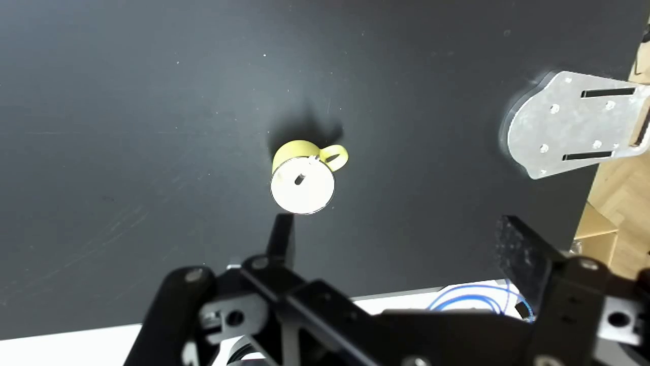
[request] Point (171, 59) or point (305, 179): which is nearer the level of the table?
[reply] point (171, 59)
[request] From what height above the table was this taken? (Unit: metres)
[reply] 0.566 m
